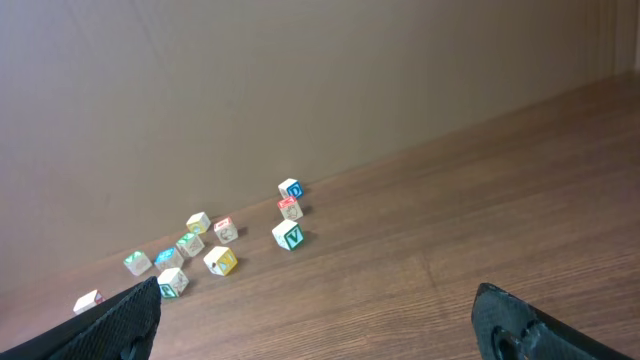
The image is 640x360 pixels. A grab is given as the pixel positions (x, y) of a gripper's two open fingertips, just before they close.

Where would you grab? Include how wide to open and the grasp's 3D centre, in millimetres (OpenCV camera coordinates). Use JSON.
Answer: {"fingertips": [[281, 251], [307, 229]], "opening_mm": 50, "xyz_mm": [-31, 88, 462]}

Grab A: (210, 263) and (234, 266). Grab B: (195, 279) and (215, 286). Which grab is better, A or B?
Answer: A

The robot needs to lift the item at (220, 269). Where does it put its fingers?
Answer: [[212, 279], [233, 250]]

